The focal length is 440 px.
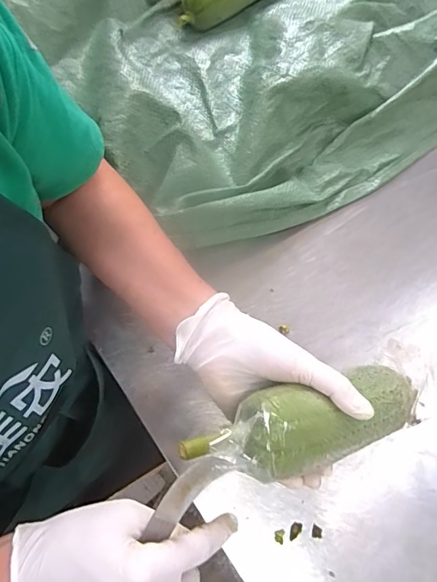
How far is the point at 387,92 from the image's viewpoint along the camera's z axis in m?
0.58

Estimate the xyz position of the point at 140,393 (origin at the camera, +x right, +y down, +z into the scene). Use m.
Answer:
(-0.087, 0.110, 0.490)

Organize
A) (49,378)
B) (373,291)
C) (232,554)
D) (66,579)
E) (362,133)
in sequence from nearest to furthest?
(66,579) → (49,378) → (232,554) → (373,291) → (362,133)

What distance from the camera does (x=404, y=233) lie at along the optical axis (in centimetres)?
55.7

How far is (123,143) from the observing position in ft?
1.59

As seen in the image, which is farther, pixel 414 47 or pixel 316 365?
pixel 414 47

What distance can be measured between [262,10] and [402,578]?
2.417 ft

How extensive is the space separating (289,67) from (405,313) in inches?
13.25

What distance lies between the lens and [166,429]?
1.576 ft

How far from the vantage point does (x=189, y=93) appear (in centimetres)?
58.8

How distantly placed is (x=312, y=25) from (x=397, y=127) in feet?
0.59

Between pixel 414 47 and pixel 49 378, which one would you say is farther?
pixel 414 47

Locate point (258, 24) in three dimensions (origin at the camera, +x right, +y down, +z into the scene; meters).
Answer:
(0.059, -0.399, 0.625)

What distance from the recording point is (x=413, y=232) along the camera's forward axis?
55.8 cm

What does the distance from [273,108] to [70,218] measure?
0.31 meters

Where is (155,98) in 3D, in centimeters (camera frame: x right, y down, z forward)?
(-7.6, -23.0, 50.2)

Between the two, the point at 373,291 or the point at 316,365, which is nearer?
the point at 316,365

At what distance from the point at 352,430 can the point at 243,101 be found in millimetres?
445

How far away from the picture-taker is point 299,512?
46.0 cm

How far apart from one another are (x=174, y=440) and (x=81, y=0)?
24.25 inches

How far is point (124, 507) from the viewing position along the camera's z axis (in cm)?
28.7

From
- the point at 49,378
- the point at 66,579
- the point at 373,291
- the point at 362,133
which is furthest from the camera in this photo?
the point at 362,133

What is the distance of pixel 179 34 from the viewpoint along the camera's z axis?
0.63 meters
